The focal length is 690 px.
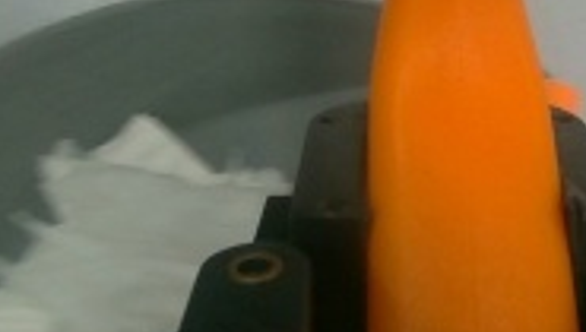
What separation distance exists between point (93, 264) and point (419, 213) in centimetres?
11.6

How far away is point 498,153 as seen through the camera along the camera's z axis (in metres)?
0.08

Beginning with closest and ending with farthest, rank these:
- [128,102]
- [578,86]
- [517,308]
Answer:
[517,308], [578,86], [128,102]

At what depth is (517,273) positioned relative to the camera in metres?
0.07

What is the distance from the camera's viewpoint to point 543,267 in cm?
7.4

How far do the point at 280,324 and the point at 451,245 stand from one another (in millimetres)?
22

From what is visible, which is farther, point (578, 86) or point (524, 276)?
point (578, 86)

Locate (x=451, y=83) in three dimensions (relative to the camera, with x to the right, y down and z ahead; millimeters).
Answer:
(20, -10, 85)

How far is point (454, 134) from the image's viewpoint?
81mm

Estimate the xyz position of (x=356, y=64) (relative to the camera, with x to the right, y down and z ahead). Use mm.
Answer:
(16, -26, 172)

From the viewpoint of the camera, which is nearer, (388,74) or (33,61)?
(388,74)

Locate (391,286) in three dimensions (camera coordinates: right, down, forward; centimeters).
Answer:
(1.1, 1.3, 7.6)

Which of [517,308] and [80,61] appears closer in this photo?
[517,308]

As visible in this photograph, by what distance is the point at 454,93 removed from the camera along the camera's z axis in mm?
84

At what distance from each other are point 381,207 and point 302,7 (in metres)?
0.10

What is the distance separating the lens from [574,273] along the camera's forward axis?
0.247 feet

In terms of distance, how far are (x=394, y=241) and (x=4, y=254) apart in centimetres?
13.1

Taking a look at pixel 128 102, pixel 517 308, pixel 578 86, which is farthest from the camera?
pixel 128 102

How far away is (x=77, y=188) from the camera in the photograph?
17.9 centimetres

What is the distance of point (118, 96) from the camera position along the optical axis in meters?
0.18

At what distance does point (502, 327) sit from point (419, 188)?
1.8 centimetres

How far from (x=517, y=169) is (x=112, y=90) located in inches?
4.74

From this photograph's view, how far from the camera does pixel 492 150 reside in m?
0.08
